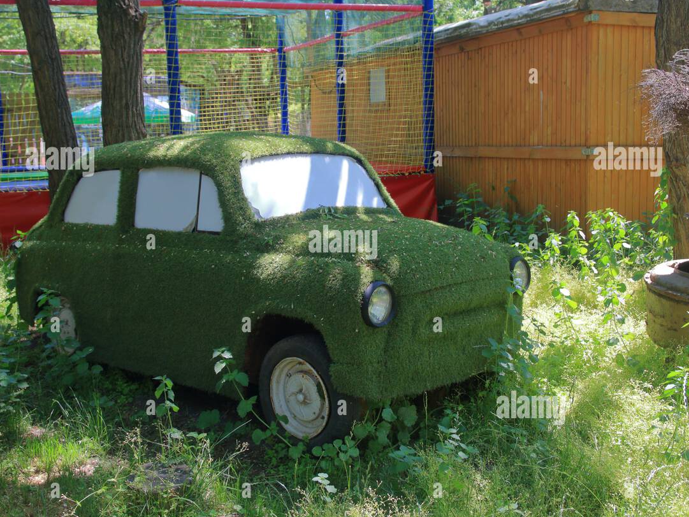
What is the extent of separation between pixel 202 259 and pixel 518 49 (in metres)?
7.36

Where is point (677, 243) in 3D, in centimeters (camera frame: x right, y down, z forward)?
(302, -13, 681)

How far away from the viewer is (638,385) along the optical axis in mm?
5274

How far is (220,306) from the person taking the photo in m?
4.80

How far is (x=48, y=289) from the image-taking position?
597 cm

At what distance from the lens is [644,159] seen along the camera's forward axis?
385 inches

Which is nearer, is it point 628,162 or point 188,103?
point 628,162

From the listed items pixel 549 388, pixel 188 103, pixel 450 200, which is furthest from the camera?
pixel 188 103

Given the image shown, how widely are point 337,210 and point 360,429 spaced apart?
177 cm

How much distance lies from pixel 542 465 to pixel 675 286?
5.82 feet

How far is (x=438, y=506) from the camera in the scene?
3682mm

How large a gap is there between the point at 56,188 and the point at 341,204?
4.31 m

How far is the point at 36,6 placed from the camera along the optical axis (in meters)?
8.25

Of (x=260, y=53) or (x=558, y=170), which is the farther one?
(x=260, y=53)

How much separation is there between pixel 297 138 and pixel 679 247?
11.9 ft

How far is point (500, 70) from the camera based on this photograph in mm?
11167

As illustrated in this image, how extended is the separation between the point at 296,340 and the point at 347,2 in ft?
36.7

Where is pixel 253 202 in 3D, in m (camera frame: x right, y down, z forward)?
(-0.61, -0.38, 5.08)

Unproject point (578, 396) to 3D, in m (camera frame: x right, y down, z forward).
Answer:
(1.61, 0.95, 5.17)

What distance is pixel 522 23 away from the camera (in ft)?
34.1

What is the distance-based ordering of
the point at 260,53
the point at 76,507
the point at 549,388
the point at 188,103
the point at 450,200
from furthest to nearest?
the point at 188,103 > the point at 260,53 > the point at 450,200 > the point at 549,388 > the point at 76,507

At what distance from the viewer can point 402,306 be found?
4.26 metres

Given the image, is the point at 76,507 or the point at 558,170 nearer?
the point at 76,507
